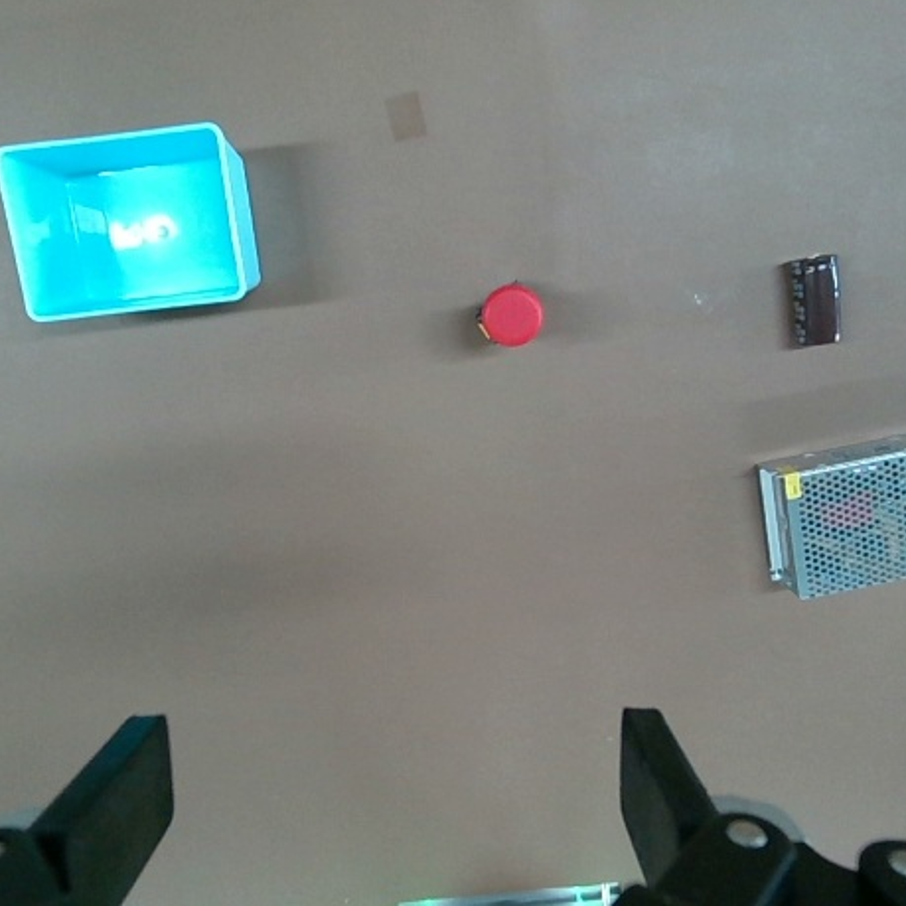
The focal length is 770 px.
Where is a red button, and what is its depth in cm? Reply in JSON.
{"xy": [510, 318], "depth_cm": 48.7}
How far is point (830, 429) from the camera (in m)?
0.578
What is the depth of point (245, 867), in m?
0.659
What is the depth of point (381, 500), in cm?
59.0
